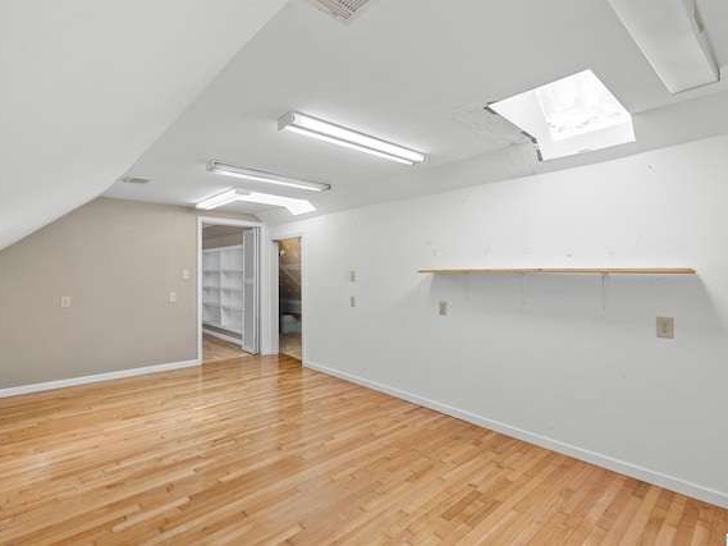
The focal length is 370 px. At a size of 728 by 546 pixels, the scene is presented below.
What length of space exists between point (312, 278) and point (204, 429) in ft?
8.46

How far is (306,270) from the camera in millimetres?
5395

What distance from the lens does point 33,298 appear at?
4.06 meters

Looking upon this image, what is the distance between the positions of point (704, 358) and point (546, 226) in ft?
4.11

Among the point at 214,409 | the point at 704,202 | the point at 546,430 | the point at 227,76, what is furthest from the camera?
the point at 214,409

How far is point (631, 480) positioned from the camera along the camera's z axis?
2487 mm

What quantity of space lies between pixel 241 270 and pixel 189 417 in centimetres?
411

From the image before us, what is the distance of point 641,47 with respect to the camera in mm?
1544

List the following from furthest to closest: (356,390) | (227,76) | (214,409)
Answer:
(356,390), (214,409), (227,76)

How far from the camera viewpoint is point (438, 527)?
1.99m

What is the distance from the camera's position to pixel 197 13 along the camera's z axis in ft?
3.34

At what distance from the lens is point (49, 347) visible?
4137mm

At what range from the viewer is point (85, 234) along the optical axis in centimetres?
440

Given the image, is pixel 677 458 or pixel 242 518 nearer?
pixel 242 518

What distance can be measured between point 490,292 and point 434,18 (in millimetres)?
2376

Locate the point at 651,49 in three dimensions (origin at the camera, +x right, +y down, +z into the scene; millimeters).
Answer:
(1172, -914, 1554)

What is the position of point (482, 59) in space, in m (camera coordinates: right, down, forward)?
(0.54, -0.97, 1.70)

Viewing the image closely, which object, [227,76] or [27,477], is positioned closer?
[227,76]

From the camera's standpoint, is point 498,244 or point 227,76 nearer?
point 227,76

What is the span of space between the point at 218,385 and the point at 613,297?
409 cm

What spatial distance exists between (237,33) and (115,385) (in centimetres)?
453

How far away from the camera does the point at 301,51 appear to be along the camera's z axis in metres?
1.58

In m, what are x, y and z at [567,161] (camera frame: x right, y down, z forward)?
(1.49, -0.82, 2.78)
